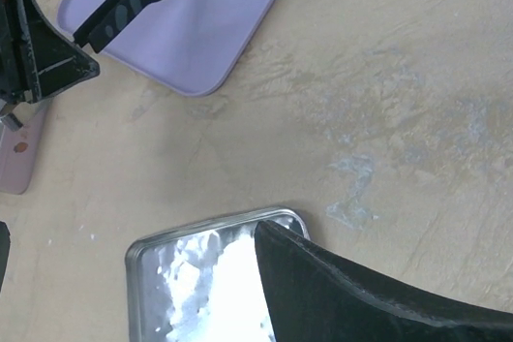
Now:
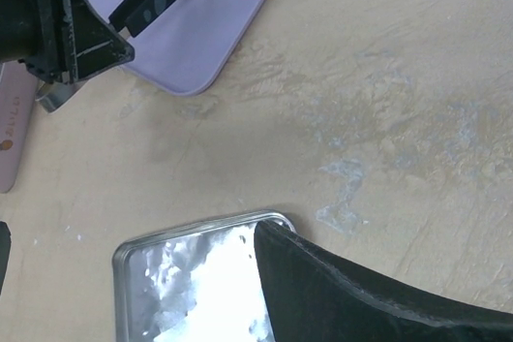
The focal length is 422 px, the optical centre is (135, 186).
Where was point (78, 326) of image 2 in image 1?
[92, 323]
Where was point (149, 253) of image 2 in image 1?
[161, 251]
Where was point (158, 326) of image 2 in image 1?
[170, 323]
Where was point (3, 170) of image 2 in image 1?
[18, 171]
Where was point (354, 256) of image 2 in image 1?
[365, 251]
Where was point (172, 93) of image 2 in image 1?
[183, 94]
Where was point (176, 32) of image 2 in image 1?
[187, 34]
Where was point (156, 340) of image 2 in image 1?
[168, 336]
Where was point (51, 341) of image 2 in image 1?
[66, 339]
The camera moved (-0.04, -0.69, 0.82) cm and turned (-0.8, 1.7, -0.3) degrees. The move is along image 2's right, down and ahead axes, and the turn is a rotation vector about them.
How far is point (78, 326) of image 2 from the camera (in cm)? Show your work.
Same point in image 1: (92, 323)
Lens distortion: small
Without the rotation = (92, 323) rotated by (0.8, -1.7, 0.3) degrees = (79, 317)
Disparity in y = 317 - 326 = -9 px, too small to triangulate
Depth ~ 45.3 cm
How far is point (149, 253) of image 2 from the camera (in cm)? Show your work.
Same point in image 1: (161, 251)
Lens distortion: small
Without the rotation = (161, 251) rotated by (0.8, -1.7, 0.3) degrees = (148, 245)
Disparity in y = 245 - 253 = -8 px, too small to triangulate
Depth ~ 41.1 cm
